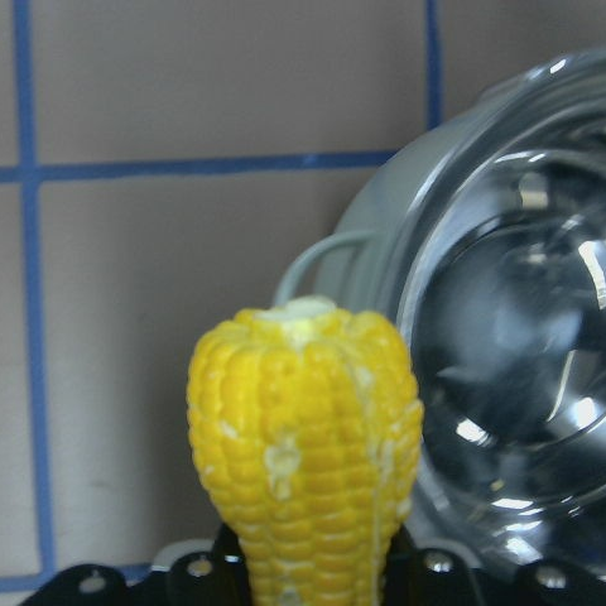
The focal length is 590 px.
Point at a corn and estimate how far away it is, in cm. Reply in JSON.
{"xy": [307, 410], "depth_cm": 11.5}
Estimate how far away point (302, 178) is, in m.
0.345
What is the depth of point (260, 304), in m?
0.348
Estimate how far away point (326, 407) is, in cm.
11.5
